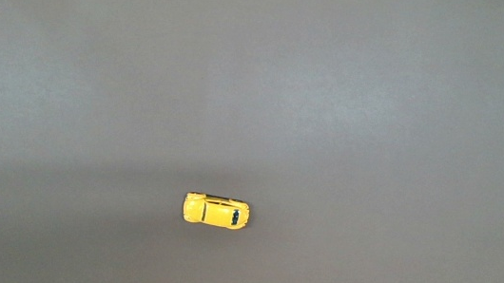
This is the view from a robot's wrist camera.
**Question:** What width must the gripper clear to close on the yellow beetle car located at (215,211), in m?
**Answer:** That'd be about 0.04 metres.

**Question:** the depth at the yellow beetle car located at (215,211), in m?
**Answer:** I'd say 0.57 metres.

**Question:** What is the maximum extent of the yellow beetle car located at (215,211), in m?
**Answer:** Around 0.11 metres long.

